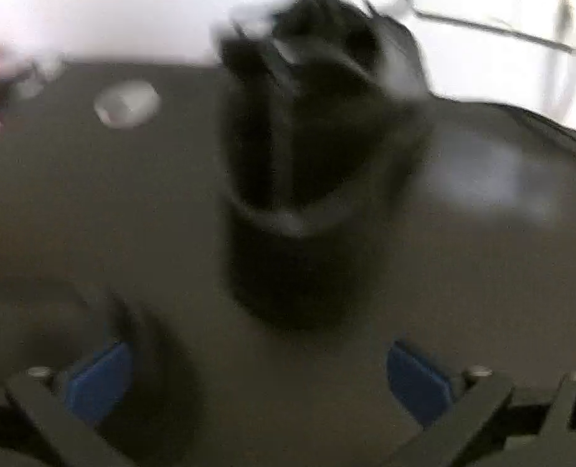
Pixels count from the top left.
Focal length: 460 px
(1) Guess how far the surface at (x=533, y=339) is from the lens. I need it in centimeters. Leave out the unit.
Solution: 21.9
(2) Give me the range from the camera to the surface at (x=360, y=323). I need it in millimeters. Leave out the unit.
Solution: 237
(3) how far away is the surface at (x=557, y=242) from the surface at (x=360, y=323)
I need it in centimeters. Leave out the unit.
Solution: 14.2
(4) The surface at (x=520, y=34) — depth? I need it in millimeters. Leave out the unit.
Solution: 316
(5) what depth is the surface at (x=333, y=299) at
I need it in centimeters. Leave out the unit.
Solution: 24.3
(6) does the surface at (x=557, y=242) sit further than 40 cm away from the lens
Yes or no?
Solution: no
